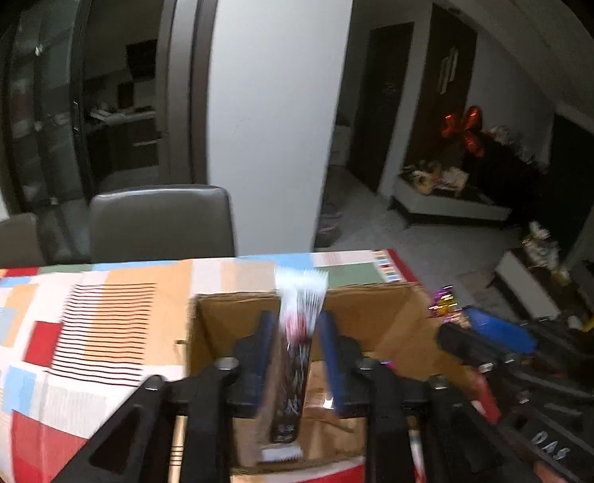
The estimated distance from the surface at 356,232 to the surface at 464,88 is 1.9m.
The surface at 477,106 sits 1.8m from the camera.
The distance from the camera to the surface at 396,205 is 2.3m.
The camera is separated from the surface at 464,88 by 1.7m.
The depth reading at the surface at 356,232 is 2.0m.
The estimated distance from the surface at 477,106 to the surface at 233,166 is 2.5m.
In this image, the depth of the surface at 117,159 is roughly 2.4m.
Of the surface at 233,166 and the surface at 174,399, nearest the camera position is the surface at 174,399.
